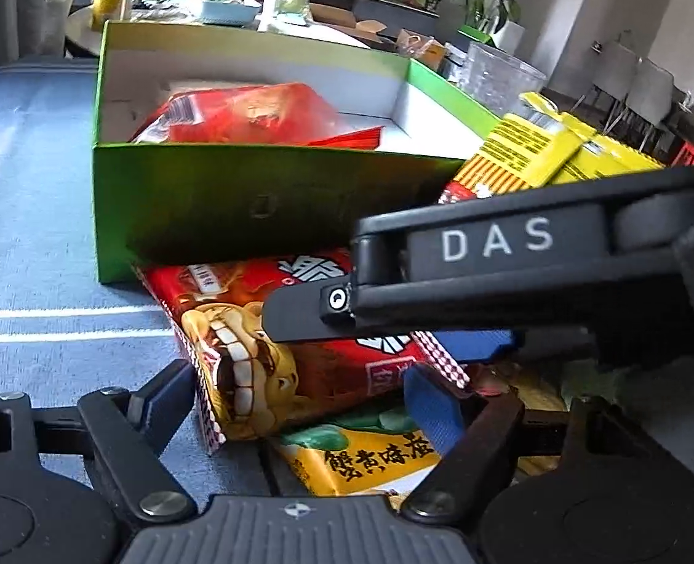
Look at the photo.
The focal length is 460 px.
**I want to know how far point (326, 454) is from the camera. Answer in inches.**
5.5 in.

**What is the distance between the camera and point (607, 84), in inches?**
139.2 in.

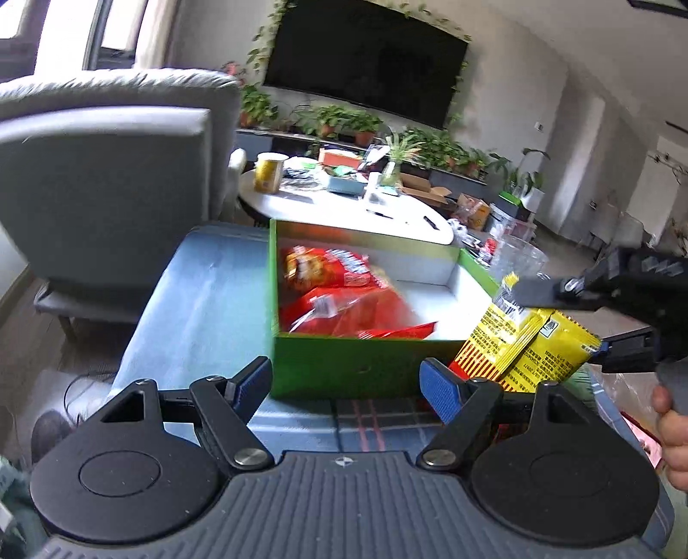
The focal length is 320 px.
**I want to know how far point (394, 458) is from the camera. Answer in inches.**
2.4 in.

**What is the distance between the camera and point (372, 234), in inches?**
15.4 in.

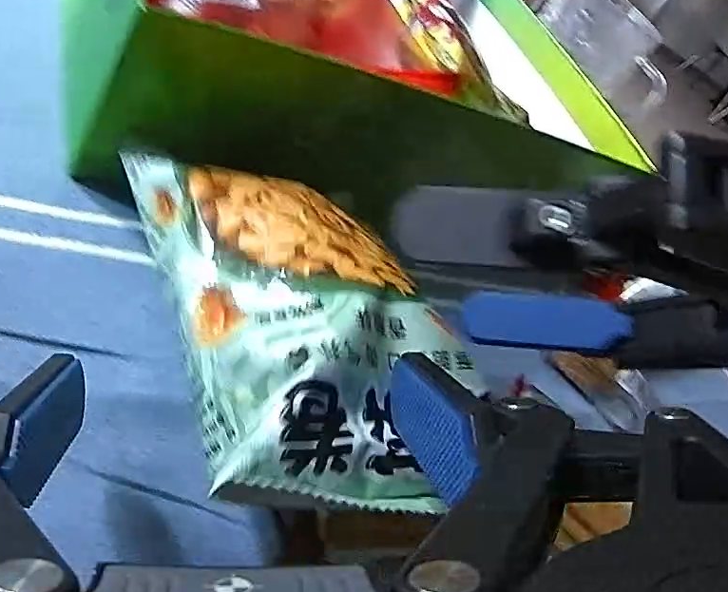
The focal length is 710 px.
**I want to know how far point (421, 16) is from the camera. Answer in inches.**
10.4 in.

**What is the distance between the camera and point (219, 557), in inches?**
6.5 in.

